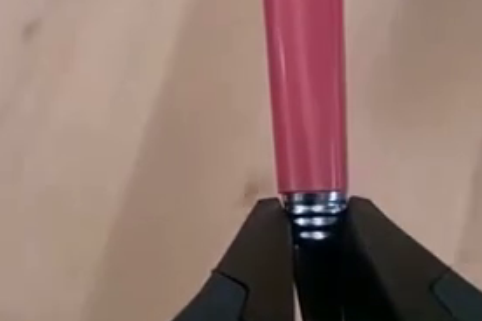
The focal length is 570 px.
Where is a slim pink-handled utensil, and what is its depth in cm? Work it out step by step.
Position in the image: (299, 145)
Edge pixels: (266, 23), (343, 21)
Apparent span = sqrt((343 - 266)^2 + (23 - 21)^2) = 77 px
True span ≈ 1.3 cm
Distance from the camera = focal length * true span / apparent span = 570 * 1.3 / 77 = 9.6 cm
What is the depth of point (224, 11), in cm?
25.4
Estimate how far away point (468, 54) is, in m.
0.254
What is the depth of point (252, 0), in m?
0.255
